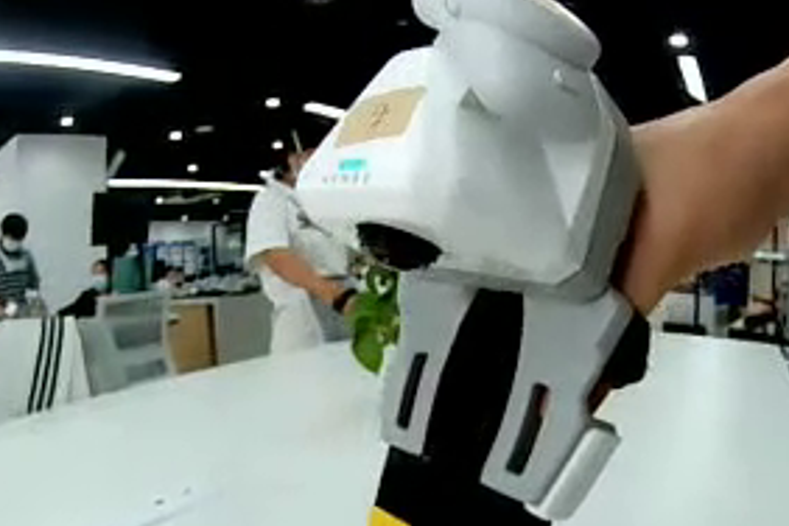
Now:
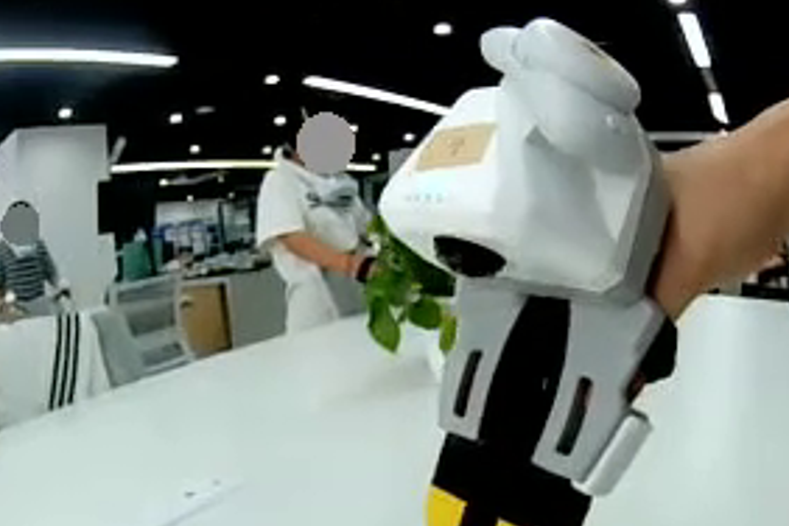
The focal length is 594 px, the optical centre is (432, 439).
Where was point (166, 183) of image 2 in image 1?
[161, 201]
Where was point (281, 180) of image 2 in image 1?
[269, 199]
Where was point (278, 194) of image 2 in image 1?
[265, 212]
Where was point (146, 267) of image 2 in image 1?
[136, 282]
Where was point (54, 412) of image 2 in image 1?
[32, 415]
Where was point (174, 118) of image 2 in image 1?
[174, 136]
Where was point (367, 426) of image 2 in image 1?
[345, 446]
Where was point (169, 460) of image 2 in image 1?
[141, 468]
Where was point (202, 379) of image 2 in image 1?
[182, 391]
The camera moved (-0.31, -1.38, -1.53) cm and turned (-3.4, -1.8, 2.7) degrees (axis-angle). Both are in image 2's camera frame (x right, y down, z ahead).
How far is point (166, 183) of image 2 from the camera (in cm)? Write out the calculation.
Same point in image 1: (161, 201)
Lens distortion: too large to triangulate
Estimated depth ≈ 552.8 cm
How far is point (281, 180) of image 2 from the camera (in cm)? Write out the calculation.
Same point in image 1: (269, 199)
Lens distortion: too large to triangulate
Estimated depth ≈ 157.7 cm
